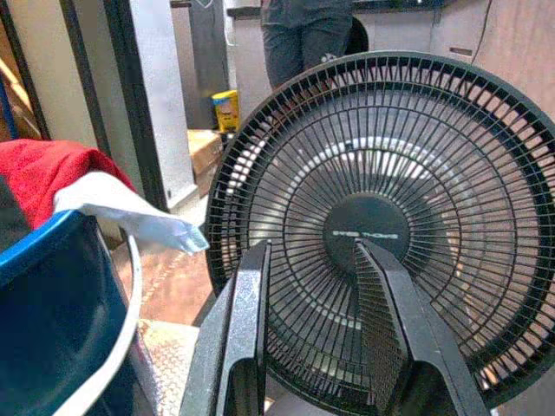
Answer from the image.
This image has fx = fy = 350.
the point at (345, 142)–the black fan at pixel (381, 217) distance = 75 millimetres.
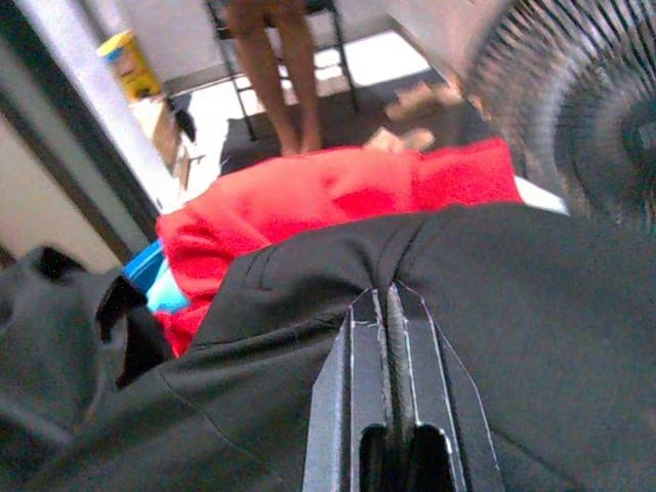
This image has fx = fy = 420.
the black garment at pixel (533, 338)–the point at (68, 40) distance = 1136 millimetres.
